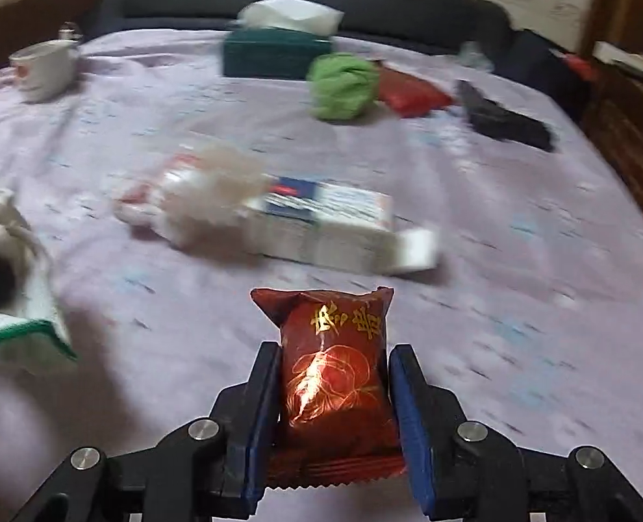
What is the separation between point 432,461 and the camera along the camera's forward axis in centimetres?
6.9

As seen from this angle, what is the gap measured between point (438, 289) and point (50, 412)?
0.699 feet

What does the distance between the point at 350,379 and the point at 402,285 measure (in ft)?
0.430

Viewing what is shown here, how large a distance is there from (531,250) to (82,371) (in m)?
0.290

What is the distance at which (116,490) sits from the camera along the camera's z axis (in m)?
0.061

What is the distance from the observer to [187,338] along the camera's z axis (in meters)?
0.182

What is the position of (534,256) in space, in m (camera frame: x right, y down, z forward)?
(0.152, -0.003, 0.257)

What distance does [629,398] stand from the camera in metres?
0.171

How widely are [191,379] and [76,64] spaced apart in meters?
0.488

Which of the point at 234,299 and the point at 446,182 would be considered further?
the point at 446,182

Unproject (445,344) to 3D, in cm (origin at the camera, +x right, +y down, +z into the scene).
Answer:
(6.4, 4.3, 19.6)

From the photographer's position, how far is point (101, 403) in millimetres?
149

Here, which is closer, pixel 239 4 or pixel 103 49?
pixel 103 49

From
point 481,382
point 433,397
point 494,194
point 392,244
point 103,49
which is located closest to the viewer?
point 433,397

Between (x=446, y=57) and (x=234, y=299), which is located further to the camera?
(x=446, y=57)

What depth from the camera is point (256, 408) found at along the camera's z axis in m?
0.086

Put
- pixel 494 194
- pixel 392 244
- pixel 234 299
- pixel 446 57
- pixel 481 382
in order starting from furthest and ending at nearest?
pixel 446 57 > pixel 494 194 > pixel 392 244 > pixel 234 299 > pixel 481 382

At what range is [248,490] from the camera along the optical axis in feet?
0.213

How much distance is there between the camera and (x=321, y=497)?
5.32 inches

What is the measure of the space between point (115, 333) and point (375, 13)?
1.444 m

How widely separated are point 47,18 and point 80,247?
1.734 metres

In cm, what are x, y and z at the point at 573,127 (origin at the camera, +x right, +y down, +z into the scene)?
(38.2, -20.2, 49.5)

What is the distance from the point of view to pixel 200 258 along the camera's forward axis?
222 mm
